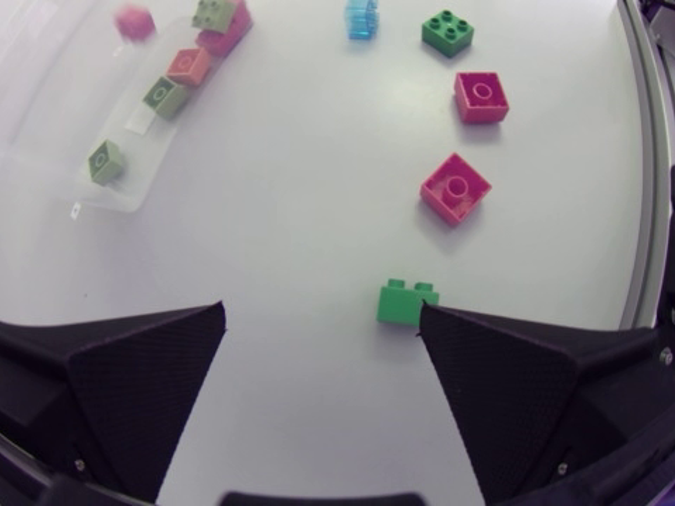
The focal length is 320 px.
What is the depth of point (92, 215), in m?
0.267
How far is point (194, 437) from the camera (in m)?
0.199
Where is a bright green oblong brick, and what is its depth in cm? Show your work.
Position in the image: (408, 301)
Endpoints: (404, 326), (410, 288)
Size in pixels = sqrt((410 - 404)**2 + (326 - 288)**2) = 38 px
True size ~ 2.0 cm
Distance from the camera = focal length * true size / size in pixels = 320 * 2.0 / 38 = 16.8 cm
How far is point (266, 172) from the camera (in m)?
0.229
